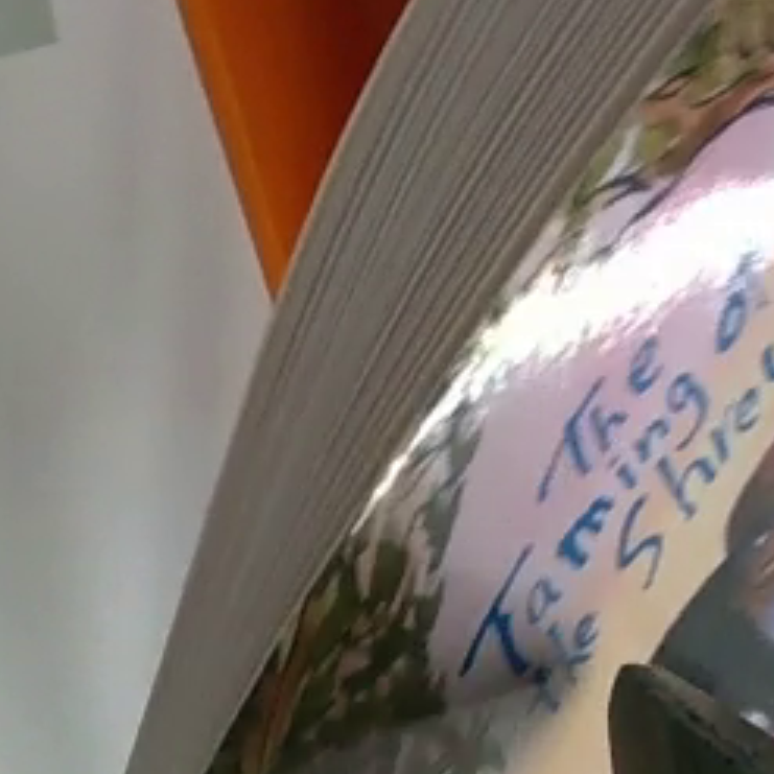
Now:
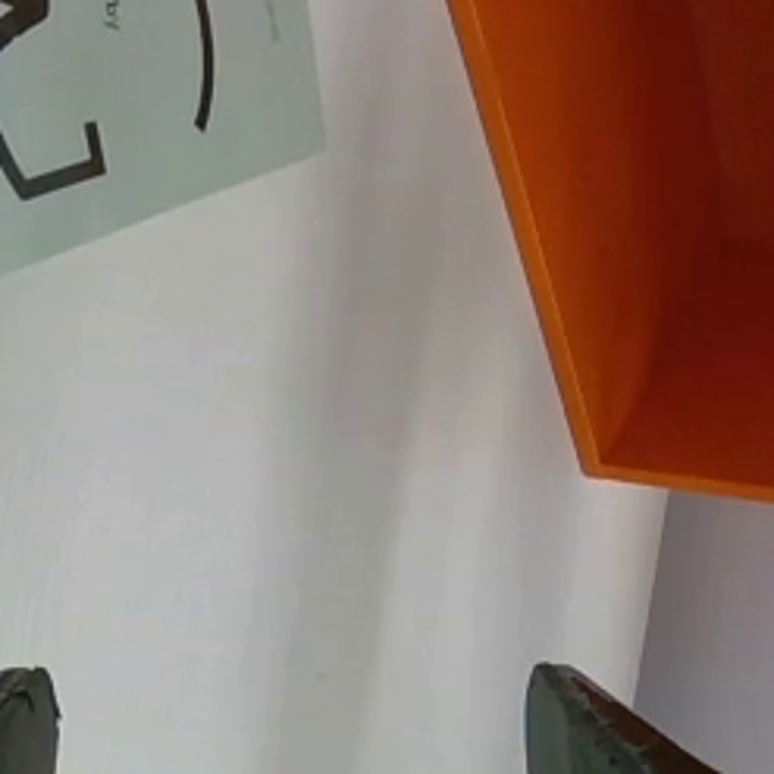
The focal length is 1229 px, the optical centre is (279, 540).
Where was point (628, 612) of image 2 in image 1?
hidden
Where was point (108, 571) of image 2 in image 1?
out of view
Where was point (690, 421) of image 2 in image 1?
hidden
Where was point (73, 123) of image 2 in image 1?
out of view
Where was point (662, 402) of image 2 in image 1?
hidden
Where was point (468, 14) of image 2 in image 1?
out of view
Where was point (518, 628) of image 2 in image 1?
hidden
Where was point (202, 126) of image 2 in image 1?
out of view
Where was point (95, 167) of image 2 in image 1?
out of view
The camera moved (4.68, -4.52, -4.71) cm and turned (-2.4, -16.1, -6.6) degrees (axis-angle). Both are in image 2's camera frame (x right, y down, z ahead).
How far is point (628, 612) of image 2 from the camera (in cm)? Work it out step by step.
In image 1: hidden, so can't triangulate
Depth ≈ 83.8 cm
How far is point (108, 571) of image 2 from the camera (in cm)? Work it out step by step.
In image 1: out of view, so can't triangulate
Depth ≈ 44.6 cm
